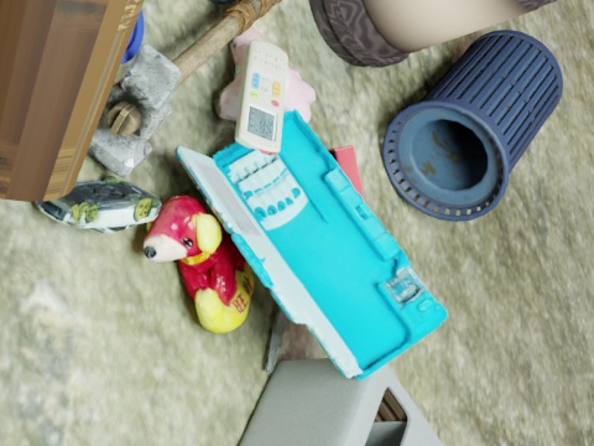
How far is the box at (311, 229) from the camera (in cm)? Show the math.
Endpoints: (234, 143), (389, 362)
True size ≈ 22.3 cm
Apparent size = √((389 - 234)² + (362 - 143)²) = 268 px
Focal length ≈ 1140 px
Distance from the camera = focal length · true size / apparent size = 1140 · 22.3 / 268 = 94.9 cm
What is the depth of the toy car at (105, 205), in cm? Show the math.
Endpoints: (43, 214), (159, 198)
True size ≈ 8.8 cm
Apparent size = √((159 - 43)² + (214 - 198)²) = 117 px
Distance from the camera = focal length · true size / apparent size = 1140 · 8.8 / 117 = 85.7 cm
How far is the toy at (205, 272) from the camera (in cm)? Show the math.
Endpoints: (160, 208), (247, 316)
True size ≈ 11.5 cm
Apparent size = √((247 - 160)² + (316 - 208)²) = 139 px
Distance from the camera = focal length · true size / apparent size = 1140 · 11.5 / 139 = 94.3 cm
